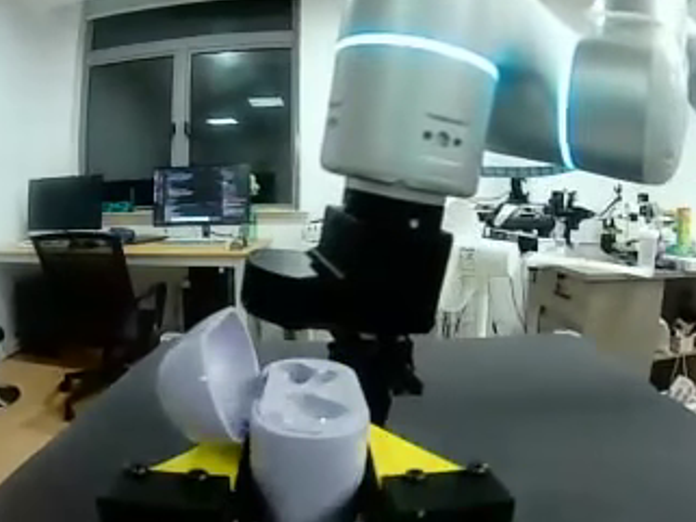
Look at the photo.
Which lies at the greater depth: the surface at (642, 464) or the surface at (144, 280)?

The surface at (144, 280).

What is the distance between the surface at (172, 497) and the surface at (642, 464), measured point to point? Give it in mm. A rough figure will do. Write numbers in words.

Four hundred seven millimetres.

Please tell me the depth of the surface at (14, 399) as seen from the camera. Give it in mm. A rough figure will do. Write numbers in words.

One thousand seven hundred seventy-seven millimetres.

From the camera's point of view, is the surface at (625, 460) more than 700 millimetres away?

No.

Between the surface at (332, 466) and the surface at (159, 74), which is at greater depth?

The surface at (159, 74).

